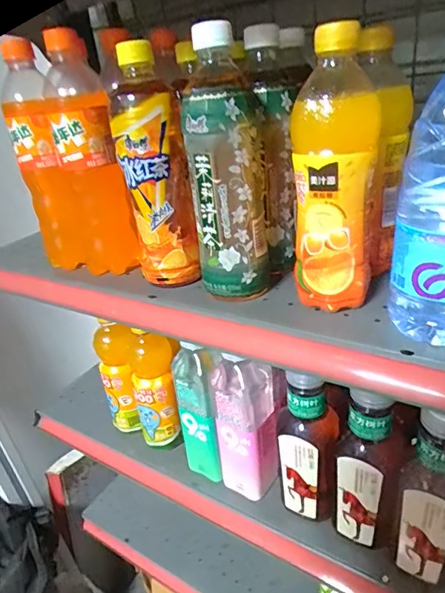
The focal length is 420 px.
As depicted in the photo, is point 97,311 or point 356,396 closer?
point 356,396

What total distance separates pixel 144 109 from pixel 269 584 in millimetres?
723

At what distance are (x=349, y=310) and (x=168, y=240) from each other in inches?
7.12

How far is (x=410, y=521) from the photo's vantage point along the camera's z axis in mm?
384

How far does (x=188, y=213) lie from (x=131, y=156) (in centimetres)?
7.2

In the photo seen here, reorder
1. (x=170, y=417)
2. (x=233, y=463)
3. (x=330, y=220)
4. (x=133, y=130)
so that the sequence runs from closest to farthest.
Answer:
(x=330, y=220), (x=133, y=130), (x=233, y=463), (x=170, y=417)

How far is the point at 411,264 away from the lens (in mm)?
281

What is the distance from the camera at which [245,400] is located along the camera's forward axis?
461 mm

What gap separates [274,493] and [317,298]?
296 mm

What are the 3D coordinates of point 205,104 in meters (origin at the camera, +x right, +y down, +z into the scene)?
(-0.013, -0.146, 0.320)

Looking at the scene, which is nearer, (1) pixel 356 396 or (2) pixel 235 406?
(1) pixel 356 396

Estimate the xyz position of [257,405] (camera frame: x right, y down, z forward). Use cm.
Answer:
(4.1, 12.6, 48.5)

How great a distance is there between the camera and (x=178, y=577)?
732 mm

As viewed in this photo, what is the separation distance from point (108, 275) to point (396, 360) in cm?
33.1

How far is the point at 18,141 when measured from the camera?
455 mm

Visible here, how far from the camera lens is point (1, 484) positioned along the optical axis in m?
0.841

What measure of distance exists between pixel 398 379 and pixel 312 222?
131 millimetres

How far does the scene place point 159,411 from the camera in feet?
1.864

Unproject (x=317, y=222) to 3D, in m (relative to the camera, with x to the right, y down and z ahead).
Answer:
(0.072, -0.057, 0.319)

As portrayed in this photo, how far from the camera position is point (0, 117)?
381 mm

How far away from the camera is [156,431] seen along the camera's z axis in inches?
22.91

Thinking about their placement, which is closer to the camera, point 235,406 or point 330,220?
point 330,220

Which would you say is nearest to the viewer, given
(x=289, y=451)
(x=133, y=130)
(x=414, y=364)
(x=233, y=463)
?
(x=414, y=364)
